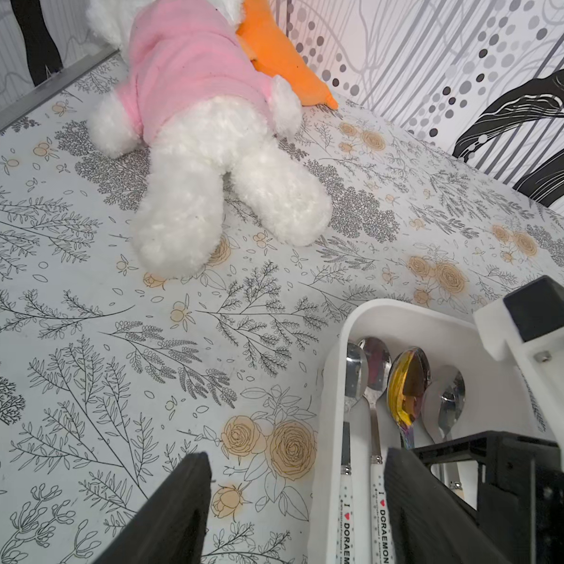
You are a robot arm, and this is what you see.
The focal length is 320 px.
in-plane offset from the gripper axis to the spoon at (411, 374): 9.8 cm to the right and 9.4 cm down.
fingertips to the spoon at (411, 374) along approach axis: 14.1 cm.
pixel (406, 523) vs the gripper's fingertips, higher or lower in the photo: Lower.
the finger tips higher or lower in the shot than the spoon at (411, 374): Lower.
